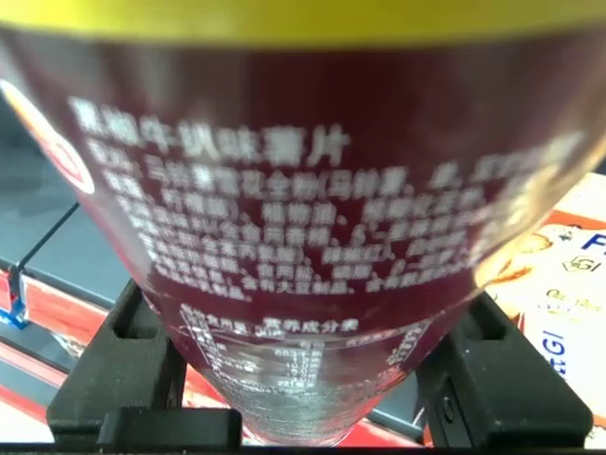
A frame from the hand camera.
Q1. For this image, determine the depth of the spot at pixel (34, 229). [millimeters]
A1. Its depth is about 382 mm.

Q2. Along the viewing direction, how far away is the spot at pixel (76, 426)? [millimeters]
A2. I'd say 67 mm.

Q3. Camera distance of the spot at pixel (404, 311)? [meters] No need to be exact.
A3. The spot at pixel (404, 311) sits about 0.06 m away.

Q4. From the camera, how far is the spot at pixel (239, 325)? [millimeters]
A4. It's 62 mm away.

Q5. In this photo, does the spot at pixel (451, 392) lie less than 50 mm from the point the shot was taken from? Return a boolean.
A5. false

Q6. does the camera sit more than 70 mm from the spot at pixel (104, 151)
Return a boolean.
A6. false

